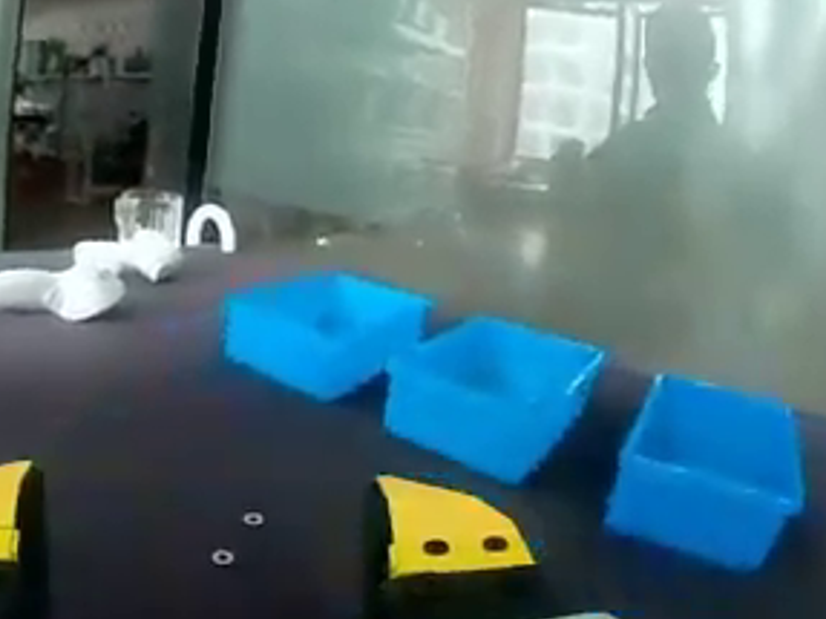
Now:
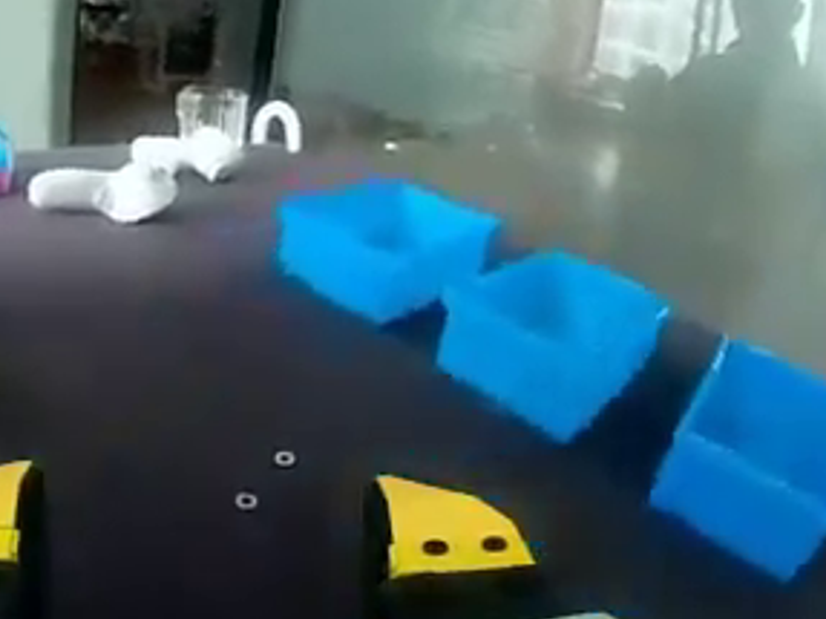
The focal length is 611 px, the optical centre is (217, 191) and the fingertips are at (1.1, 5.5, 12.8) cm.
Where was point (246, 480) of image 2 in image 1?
[220, 539]
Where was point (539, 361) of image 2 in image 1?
[482, 416]
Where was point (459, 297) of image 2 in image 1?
[401, 366]
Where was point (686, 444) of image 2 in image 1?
[634, 467]
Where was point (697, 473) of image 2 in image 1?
[650, 493]
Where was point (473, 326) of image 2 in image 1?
[417, 390]
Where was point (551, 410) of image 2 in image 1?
[498, 458]
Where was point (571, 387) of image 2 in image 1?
[515, 436]
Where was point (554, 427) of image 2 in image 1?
[502, 472]
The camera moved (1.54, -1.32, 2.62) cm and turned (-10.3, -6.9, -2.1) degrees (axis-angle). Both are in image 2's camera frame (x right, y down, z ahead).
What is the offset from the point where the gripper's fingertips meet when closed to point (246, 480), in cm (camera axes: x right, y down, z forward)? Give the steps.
In image 1: (220, 539)
Lens distortion: too large to triangulate
Depth by eye ≈ 26.2 cm
Right of the camera ≈ 1.3 cm
Down from the camera ≈ 13.5 cm
Offset = (right, down, depth) − fingertips = (1.3, 13.5, 26.2) − (1.1, 5.5, 12.8) = (0.2, 8.0, 13.4) cm
Between the fingers? no
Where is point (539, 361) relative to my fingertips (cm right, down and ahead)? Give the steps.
In image 1: (482, 416)
Lens distortion: too large to triangulate
Depth by eye ≈ 30.2 cm
Right of the camera ≈ 18.2 cm
Down from the camera ≈ 9.6 cm
Offset = (right, down, depth) − fingertips = (18.2, 9.6, 30.2) − (1.1, 5.5, 12.8) = (17.1, 4.1, 17.4) cm
Between the fingers? no
